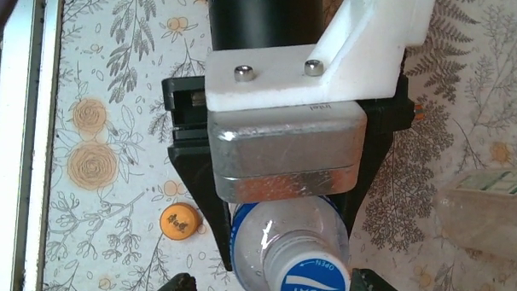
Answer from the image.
Q1. If a strip of tape covers one side edge of the picture far enough to hide the Pocari Sweat bottle at x=289, y=253 but not the orange cap at x=179, y=218, which edge is it on: left or right?
A1. Right.

Q2. After rotating the image 360 degrees, is the orange cap at x=179, y=218 on the left or right of the Pocari Sweat bottle at x=289, y=253?
A2. Left.

